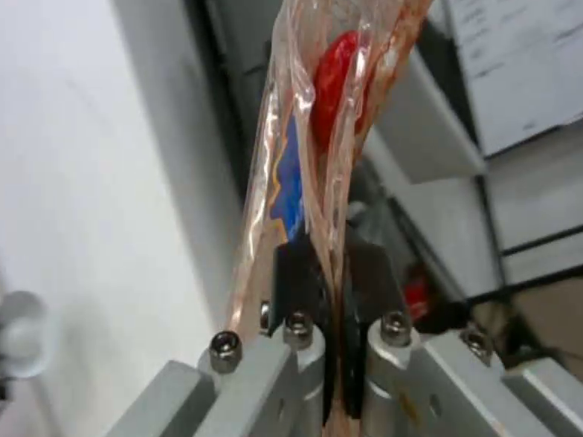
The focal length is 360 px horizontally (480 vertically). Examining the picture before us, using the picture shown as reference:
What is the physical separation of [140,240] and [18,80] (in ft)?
1.134

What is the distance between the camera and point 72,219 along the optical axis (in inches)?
29.62

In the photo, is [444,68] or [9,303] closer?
[9,303]

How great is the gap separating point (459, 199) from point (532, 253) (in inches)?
22.70

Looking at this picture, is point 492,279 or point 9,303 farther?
point 492,279

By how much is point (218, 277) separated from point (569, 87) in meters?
2.417

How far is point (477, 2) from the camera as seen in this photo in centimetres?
227.3

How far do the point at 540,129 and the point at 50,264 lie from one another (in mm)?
2591

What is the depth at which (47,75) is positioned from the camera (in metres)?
0.704

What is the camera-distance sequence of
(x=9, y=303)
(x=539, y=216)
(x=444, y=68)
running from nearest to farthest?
(x=9, y=303)
(x=444, y=68)
(x=539, y=216)

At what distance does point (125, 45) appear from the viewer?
651 millimetres

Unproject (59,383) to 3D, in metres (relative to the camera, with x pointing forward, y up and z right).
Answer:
(0.870, -0.304, -0.571)

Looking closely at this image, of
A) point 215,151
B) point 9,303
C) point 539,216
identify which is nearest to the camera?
point 9,303

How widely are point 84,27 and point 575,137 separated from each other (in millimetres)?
2800

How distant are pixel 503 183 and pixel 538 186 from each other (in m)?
0.214

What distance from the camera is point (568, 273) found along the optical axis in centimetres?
241.3

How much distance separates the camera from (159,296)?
2.382ft

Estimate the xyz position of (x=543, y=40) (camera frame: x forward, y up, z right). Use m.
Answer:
(2.208, 0.806, 1.525)

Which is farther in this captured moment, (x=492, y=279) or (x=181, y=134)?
(x=492, y=279)

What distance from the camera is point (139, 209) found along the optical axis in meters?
0.699

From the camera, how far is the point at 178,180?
70.8 cm

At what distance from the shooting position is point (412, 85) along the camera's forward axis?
1.427 meters

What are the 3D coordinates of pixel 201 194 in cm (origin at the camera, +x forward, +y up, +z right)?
(77.0, 3.7, -19.1)
